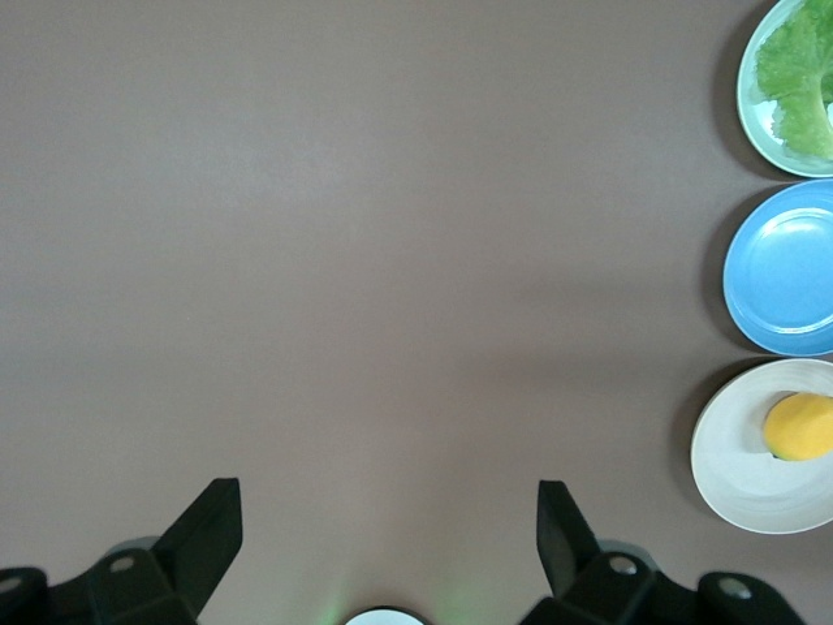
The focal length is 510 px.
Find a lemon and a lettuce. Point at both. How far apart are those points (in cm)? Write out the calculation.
Lemon: pixel (799, 422), depth: about 57.1 cm
Lettuce: pixel (794, 59), depth: about 52.5 cm
Gap in the image plane: about 39.3 cm
Depth gap = 57.1 - 52.5 = 4.6 cm
Straight-line distance = sqrt(gap in the image plane^2 + depth gap^2) = sqrt(39.3^2 + 4.6^2) = 39.6 cm
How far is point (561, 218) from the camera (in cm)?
57.6
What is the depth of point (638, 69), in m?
0.544
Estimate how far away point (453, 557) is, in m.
0.666
